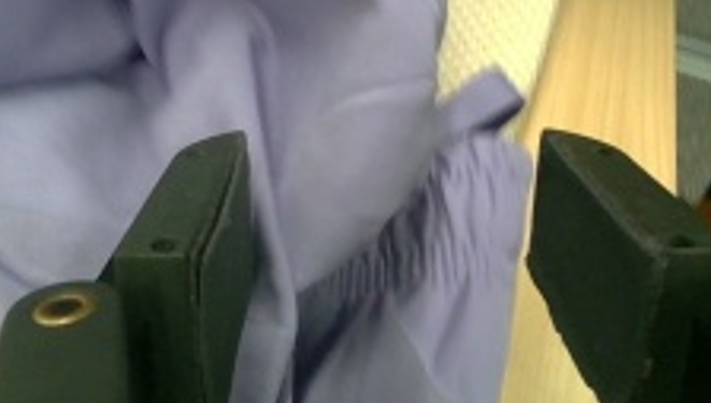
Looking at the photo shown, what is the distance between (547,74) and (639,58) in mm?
41

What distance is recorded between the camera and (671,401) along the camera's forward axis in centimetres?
7.5

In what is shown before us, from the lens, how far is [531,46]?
22.7 centimetres

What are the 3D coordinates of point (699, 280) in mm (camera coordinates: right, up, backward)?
(35, -8, -71)

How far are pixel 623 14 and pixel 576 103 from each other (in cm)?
5.6

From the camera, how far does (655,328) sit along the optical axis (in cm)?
7.2

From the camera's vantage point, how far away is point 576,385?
0.608ft

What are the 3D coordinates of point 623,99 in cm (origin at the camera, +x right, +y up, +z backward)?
(9.3, 3.6, -24.1)

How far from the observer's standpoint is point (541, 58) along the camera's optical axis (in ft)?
0.75

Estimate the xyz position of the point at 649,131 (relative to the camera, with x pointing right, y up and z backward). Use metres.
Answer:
(0.099, 0.024, -0.236)

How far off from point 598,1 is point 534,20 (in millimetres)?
50

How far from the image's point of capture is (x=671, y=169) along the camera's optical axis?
229mm

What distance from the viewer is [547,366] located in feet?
0.61

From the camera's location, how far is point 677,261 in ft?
0.23

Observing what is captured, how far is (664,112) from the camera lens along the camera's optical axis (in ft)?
0.79
